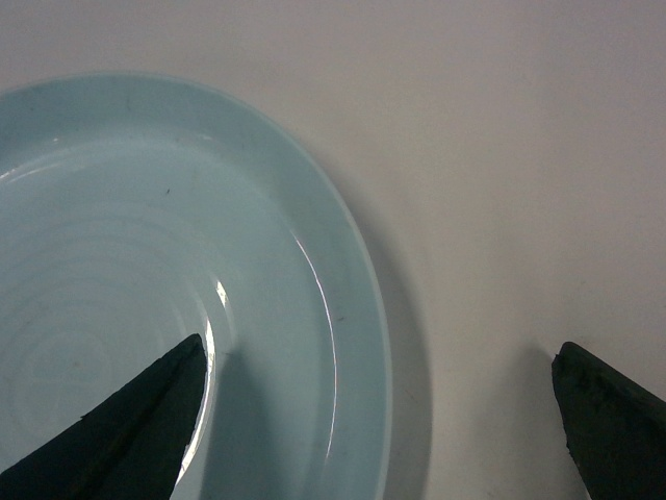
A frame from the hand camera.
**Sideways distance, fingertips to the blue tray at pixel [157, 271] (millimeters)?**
My estimate is 61 millimeters to the left.

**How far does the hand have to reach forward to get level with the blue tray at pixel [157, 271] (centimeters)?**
About 2.4 centimeters, forward only.

